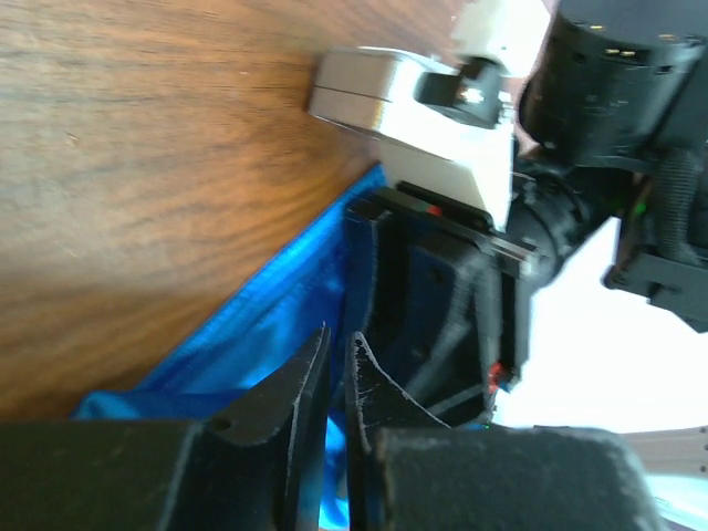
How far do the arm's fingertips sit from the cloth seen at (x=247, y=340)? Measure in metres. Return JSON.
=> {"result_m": 0.030}
